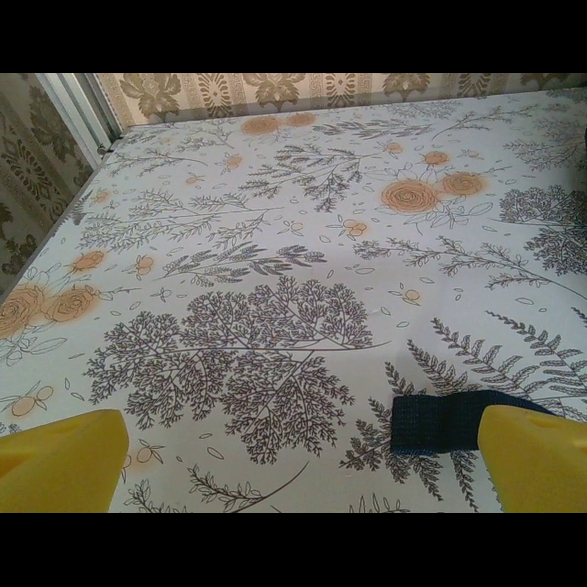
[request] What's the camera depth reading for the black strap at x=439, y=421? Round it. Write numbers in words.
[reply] Fifteen centimetres
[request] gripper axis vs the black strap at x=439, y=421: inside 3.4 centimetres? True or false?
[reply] False
